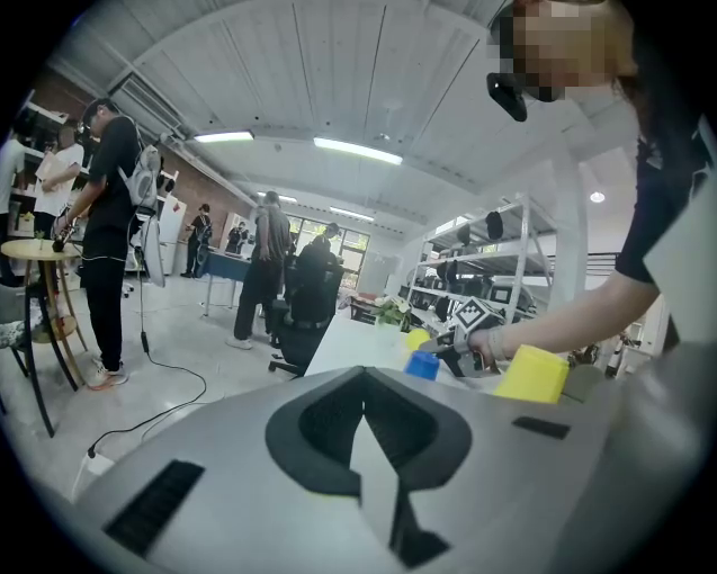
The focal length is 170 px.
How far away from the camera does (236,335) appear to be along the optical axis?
1.46 meters

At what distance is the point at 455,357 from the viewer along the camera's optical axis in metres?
0.35

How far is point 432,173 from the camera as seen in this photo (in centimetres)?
214.7

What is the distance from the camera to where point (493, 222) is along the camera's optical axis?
1193 millimetres

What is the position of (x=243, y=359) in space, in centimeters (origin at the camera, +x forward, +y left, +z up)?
(128.2, 102.0, -64.6)

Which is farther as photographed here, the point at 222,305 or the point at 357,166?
the point at 357,166

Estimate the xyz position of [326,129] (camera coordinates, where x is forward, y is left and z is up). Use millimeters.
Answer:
(1929, 465, 2285)

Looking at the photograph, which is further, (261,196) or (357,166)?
(261,196)

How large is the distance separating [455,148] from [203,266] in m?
3.47

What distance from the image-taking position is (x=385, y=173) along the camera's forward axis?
108.56 inches

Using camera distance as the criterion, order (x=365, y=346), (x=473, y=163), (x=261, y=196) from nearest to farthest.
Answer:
(x=365, y=346)
(x=473, y=163)
(x=261, y=196)

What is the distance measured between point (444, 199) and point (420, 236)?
5.257 ft

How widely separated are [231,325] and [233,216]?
392.4cm

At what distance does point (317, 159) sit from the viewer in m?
2.68

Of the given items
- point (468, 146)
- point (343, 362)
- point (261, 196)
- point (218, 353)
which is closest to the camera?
point (343, 362)

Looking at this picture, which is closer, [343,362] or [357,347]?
[343,362]

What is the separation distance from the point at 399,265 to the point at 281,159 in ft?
12.83

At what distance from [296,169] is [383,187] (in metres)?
1.91

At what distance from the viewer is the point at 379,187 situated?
10.748 feet

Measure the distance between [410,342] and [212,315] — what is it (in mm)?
2407

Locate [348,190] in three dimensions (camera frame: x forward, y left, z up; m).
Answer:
(3.733, 0.246, 2.298)

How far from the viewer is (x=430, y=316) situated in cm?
222.5

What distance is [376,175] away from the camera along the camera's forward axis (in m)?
2.85
